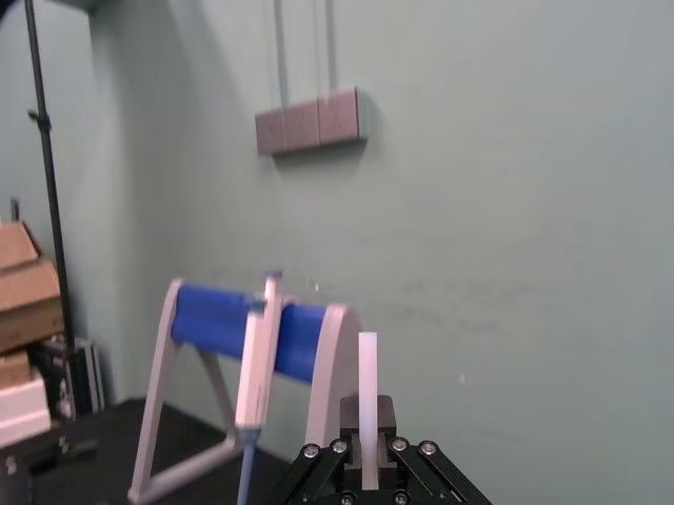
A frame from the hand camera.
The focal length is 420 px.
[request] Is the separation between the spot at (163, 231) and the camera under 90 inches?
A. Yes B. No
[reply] A
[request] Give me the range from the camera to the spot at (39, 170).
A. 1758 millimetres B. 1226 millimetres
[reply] A
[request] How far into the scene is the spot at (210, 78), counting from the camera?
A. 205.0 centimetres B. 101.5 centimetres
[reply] B
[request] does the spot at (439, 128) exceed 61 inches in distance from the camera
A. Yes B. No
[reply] B
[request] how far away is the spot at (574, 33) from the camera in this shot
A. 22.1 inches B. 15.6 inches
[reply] A
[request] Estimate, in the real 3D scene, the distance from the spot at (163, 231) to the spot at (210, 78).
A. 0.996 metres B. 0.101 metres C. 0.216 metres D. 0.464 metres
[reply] D
